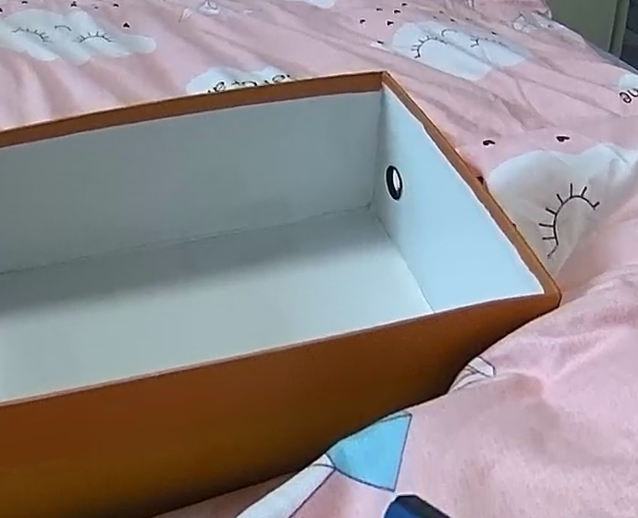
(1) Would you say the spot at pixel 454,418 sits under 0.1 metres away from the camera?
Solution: nope
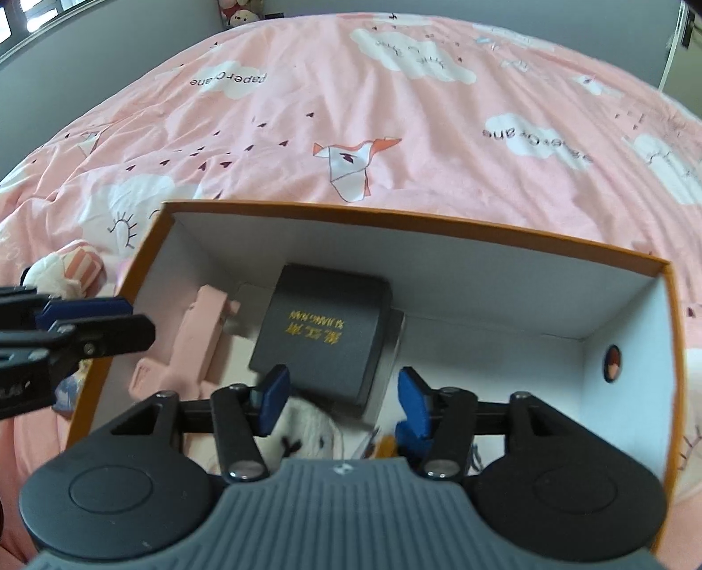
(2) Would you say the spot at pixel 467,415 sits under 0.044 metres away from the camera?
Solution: nope
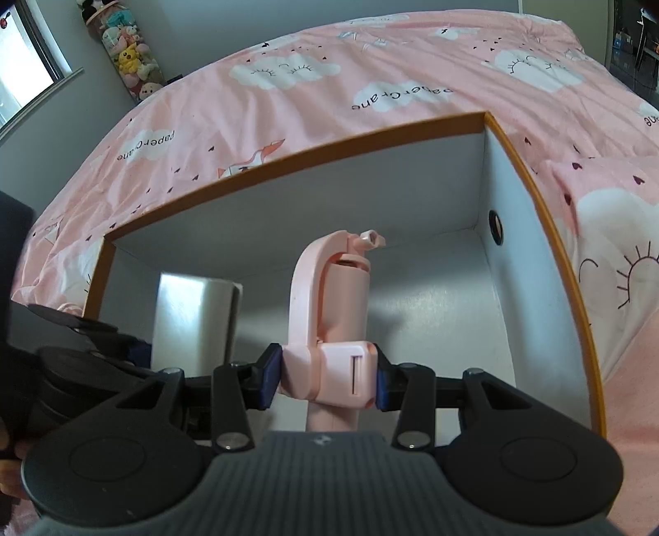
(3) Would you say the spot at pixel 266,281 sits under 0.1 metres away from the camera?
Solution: nope
